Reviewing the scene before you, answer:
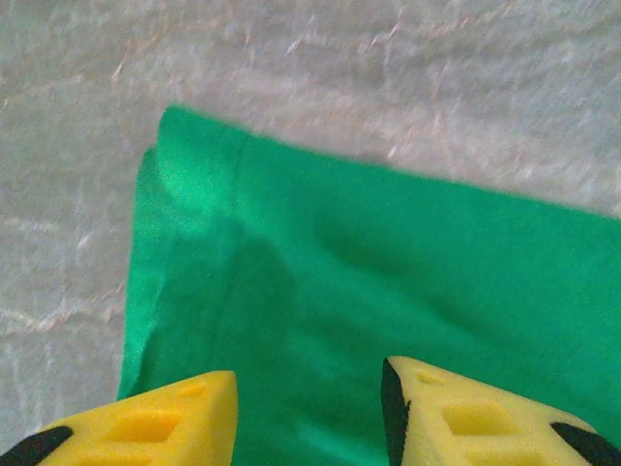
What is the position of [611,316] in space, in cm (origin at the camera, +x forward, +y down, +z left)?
(11.5, 2.3, -8.5)

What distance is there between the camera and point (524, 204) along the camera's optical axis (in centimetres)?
11.6

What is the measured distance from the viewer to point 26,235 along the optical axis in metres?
0.129

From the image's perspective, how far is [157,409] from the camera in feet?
0.234

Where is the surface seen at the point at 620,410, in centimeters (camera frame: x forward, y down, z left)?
(11.7, 5.0, -8.8)

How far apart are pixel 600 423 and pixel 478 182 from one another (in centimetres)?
7.9

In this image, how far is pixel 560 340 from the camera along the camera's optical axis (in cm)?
11.6

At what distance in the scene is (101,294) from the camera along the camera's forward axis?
12.9cm

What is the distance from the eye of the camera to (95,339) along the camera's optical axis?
13.1 cm

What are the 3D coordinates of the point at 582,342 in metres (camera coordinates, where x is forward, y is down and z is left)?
(0.116, 0.031, -0.077)

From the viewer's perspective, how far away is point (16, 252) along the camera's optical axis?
0.426ft

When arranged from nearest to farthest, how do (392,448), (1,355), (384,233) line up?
1. (392,448)
2. (384,233)
3. (1,355)

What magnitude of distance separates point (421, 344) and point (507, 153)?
5.9 centimetres

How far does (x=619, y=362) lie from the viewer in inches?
4.58

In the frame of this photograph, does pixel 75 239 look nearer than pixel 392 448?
No

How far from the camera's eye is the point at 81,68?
0.402 feet

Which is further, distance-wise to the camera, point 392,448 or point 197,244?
point 197,244

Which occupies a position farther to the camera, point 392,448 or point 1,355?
point 1,355

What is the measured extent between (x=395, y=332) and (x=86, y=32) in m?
0.128

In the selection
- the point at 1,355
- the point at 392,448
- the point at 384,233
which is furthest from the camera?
the point at 1,355

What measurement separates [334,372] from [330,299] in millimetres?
21

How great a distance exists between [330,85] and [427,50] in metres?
0.029

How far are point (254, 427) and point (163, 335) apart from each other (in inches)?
1.51
